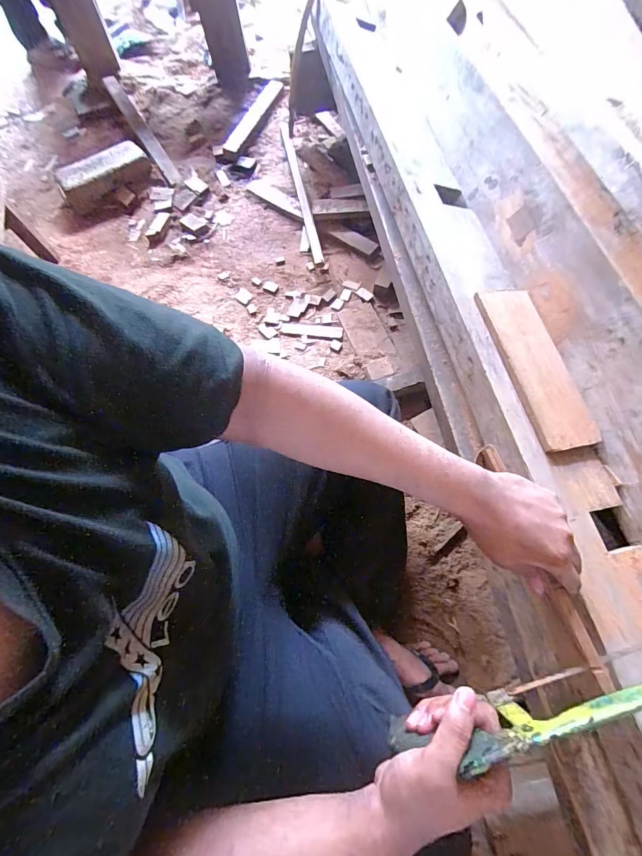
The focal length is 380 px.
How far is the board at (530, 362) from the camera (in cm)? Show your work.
Endpoints: (499, 291), (575, 449)
Real span ≈ 25.0 cm
Apparent span = √((575 − 499)² + (449 − 291)²) = 175 px
Depth = focal length × real span ÷ apparent span = 380 × 25.0 ÷ 175 = 54.3 cm
